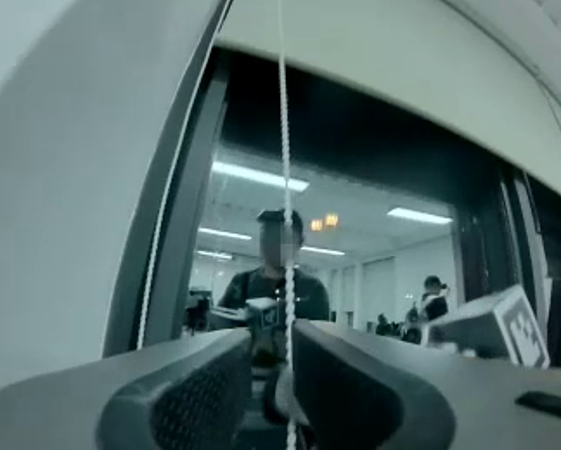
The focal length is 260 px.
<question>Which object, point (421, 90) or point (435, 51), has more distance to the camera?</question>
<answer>Point (435, 51)</answer>
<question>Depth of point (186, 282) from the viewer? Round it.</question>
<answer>32 cm</answer>
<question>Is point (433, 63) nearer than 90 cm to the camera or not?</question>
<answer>Yes</answer>
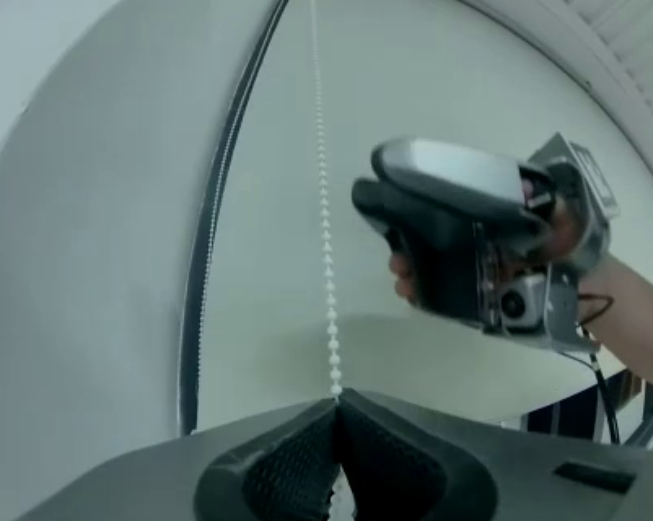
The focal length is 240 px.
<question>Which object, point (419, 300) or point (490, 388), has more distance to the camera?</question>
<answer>Point (490, 388)</answer>
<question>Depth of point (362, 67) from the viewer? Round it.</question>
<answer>38 cm</answer>
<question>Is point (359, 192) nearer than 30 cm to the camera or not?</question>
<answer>Yes</answer>
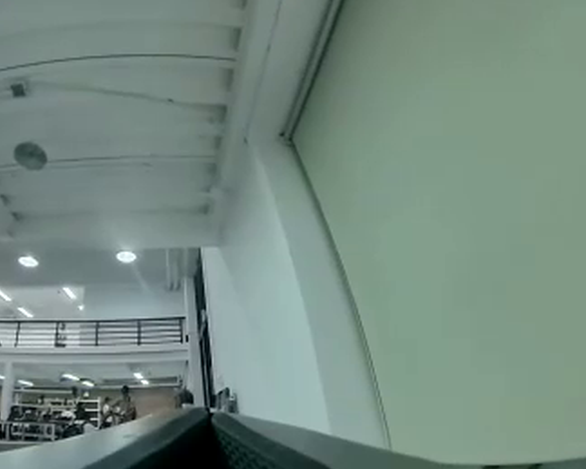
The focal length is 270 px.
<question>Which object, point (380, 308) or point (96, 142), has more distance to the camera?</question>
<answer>Point (96, 142)</answer>
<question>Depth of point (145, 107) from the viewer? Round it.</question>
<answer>142 cm</answer>
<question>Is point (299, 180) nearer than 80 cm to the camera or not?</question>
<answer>No</answer>
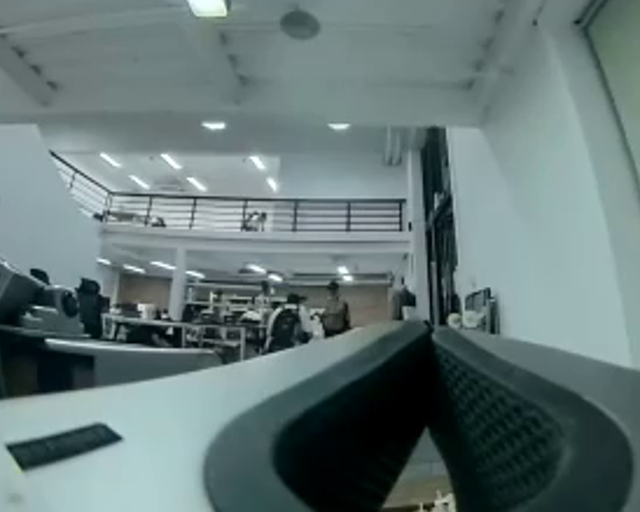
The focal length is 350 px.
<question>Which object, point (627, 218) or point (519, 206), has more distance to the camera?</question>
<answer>Point (519, 206)</answer>
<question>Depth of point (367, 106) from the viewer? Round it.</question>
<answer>240 cm</answer>
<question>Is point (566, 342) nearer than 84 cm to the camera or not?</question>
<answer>No</answer>
